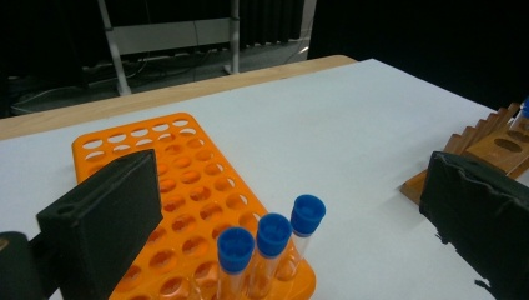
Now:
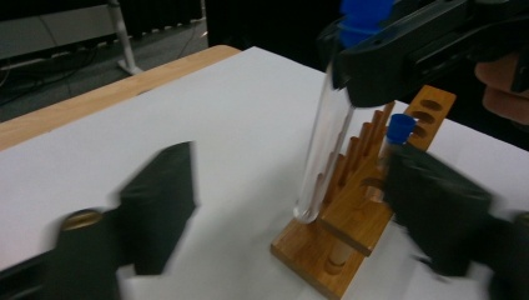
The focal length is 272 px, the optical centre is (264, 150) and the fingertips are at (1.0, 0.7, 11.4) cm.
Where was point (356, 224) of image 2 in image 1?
[493, 158]
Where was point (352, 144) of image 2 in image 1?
[481, 123]
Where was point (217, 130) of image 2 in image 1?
[348, 112]
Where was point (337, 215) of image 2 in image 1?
[478, 151]
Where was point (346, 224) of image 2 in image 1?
[485, 156]
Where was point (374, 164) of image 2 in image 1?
[505, 132]
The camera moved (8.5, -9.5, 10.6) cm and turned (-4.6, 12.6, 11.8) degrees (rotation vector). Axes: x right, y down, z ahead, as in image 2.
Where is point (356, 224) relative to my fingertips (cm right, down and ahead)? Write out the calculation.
In image 1: (493, 158)
Lens distortion: small
Corrected for the turn = (493, 158) rotated by (4.6, -12.6, -11.8) degrees = (402, 101)
Disparity in y = 101 − 224 = -123 px
Pixels from centre = 101 − 150 = -49 px
Depth = (focal length × move down − pixels from centre × move ahead) ÷ disparity = (272 × (-9.5) − (-49) × 10.6) ÷ (-123) = (-2584 − (-519.4)) ÷ (-123) = -2064.6 ÷ (-123) = 16.8 cm
Right of the camera = (x − centre x) × depth ÷ focal length = (356 − 264) × 16.8 ÷ 272 = 5.7 cm
Down from the camera = (y − centre y) × depth ÷ focal length = (224 − 150) × 16.8 ÷ 272 = 4.6 cm
From the fingertips = (right, down, depth) − fingertips = (5.7, 4.6, 16.8) − (1.0, 0.7, 11.4) = (4.7, 3.9, 5.4) cm
Would the fingertips close on that exact spot? no
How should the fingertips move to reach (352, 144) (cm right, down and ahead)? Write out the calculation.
In image 1: (481, 123)
Lens distortion: small
Corrected for the turn = (481, 123) rotated by (4.6, -12.6, -11.8) degrees = (389, 72)
Disparity in y = 72 − 144 = -72 px
Pixels from centre = 72 − 150 = -78 px
Depth = (focal length × move down − pixels from centre × move ahead) ÷ disparity = (272 × (-9.5) − (-78) × 10.6) ÷ (-72) = (-2584 − (-826.8)) ÷ (-72) = -1757.2 ÷ (-72) = 24.4 cm
Right of the camera = (x − centre x) × depth ÷ focal length = (352 − 264) × 24.4 ÷ 272 = 7.9 cm
Down from the camera = (y − centre y) × depth ÷ focal length = (144 − 150) × 24.4 ÷ 272 = -0.5 cm
From the fingertips = (right, down, depth) − fingertips = (7.9, -0.5, 24.4) − (1.0, 0.7, 11.4) = (6.9, -1.2, 13.0) cm
Would the fingertips close on that exact spot? no
